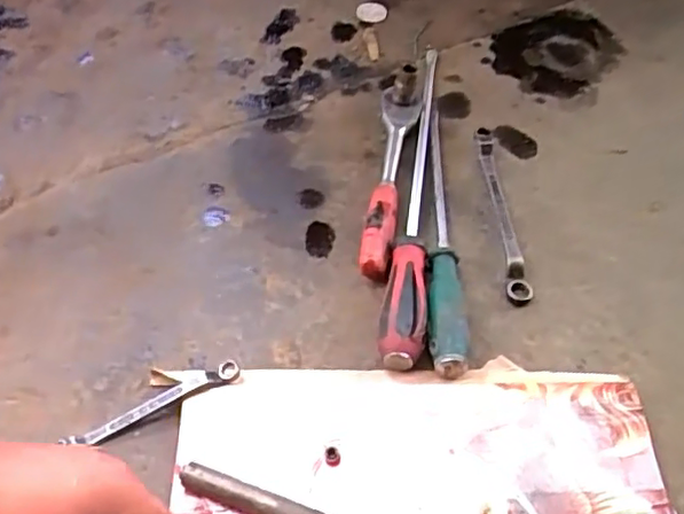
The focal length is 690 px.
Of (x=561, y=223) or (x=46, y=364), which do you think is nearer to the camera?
(x=46, y=364)

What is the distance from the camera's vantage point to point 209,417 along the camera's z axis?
0.50 meters

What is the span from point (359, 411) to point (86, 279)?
0.27 m

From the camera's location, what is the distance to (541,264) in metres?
0.60

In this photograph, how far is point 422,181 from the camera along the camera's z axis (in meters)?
0.65

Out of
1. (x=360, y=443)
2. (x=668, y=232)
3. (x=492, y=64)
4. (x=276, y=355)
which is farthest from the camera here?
(x=492, y=64)

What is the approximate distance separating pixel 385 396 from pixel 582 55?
0.50m

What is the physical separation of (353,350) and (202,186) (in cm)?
23.3

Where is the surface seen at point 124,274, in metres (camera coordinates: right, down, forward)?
(-0.188, 0.015, 0.596)

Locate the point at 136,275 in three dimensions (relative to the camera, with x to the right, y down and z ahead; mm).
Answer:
(-177, 16, 594)

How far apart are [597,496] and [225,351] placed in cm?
28.9

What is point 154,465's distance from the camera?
0.49 metres

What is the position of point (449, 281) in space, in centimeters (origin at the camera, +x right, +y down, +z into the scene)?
(8.7, 2.0, 55.7)

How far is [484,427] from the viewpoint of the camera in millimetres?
497

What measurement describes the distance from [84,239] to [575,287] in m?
0.43

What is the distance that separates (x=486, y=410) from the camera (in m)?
0.50

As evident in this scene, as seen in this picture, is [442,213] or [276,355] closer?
[276,355]

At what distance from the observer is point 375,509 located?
1.522 feet

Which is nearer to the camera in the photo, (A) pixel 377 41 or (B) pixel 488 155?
(B) pixel 488 155

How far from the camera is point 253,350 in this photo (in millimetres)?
545

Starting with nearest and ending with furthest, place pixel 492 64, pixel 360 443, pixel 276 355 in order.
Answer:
pixel 360 443
pixel 276 355
pixel 492 64

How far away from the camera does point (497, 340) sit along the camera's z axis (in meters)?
0.54

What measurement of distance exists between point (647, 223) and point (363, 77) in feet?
1.13
